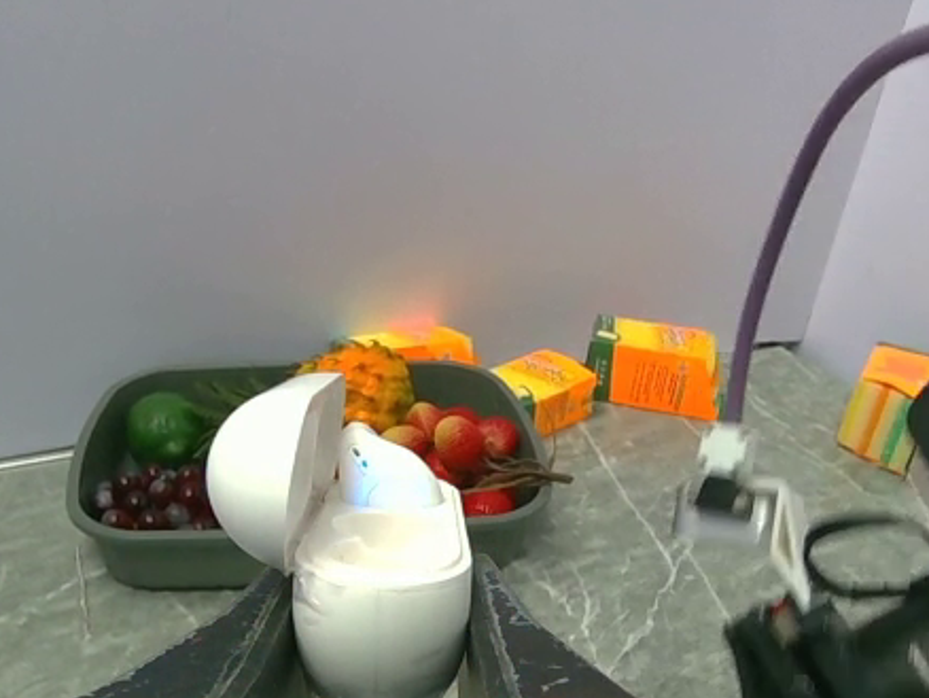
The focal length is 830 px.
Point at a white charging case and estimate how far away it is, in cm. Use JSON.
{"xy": [380, 573], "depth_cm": 10.7}
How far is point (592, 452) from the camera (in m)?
0.780
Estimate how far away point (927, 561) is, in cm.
66.5
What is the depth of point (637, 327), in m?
0.861
